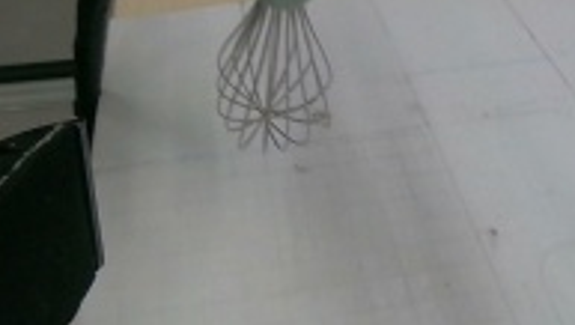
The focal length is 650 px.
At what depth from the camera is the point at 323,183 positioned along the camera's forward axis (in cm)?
44.5

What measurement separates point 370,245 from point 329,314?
0.181 ft

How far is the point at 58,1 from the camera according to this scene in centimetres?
188.4

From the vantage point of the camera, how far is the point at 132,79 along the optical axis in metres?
0.537

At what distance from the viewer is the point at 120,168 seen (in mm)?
465

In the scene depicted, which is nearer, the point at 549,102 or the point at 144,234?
the point at 144,234

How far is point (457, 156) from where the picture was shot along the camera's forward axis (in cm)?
45.8

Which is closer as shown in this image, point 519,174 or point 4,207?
point 4,207

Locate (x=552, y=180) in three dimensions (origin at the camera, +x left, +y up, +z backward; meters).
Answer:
(-0.184, -0.012, -0.439)

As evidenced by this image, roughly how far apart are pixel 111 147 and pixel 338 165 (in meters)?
0.165

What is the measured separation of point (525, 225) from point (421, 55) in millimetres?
192

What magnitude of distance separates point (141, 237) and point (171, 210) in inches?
1.05

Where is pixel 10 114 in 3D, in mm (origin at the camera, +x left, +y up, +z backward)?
(635, 113, -1532)

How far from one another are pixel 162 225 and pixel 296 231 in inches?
3.40

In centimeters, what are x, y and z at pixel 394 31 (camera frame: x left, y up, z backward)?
(-9.7, 11.8, -57.2)

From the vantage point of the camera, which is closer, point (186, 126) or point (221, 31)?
point (186, 126)

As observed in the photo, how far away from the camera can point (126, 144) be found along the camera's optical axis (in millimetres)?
481

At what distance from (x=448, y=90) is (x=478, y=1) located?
14.7 centimetres

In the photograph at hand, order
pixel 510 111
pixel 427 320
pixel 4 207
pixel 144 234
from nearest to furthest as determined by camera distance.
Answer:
pixel 4 207 → pixel 427 320 → pixel 144 234 → pixel 510 111

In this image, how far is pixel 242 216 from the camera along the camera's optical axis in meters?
0.429

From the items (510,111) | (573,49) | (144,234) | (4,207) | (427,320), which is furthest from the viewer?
(573,49)

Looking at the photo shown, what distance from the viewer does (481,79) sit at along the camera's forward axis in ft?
1.703

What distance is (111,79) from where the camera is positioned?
538mm
